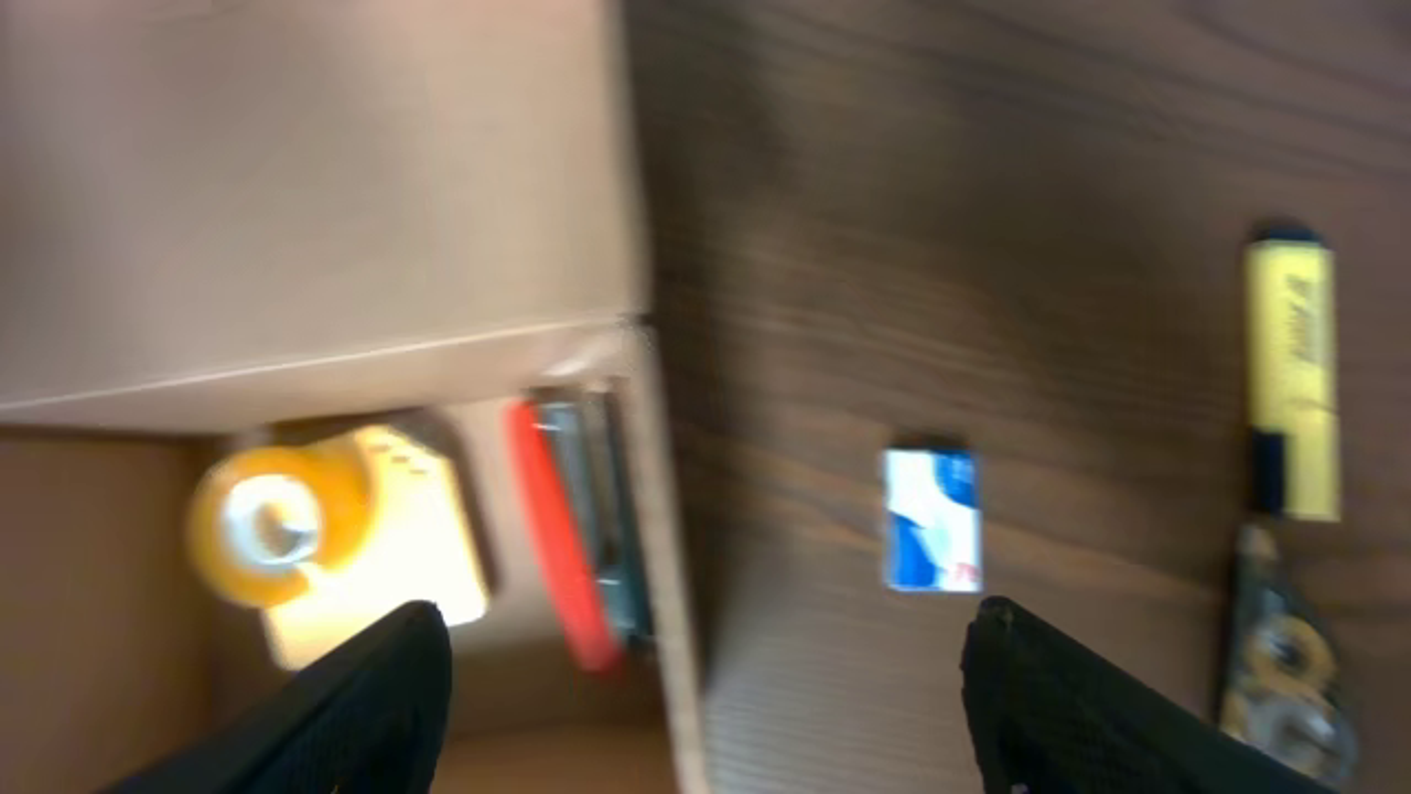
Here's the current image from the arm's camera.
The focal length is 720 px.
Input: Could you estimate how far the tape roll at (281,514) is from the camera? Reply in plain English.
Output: The range from the camera to the tape roll at (281,514) is 25.6 centimetres.
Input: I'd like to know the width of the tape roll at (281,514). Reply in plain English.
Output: For the tape roll at (281,514), the width is 6.1 centimetres.
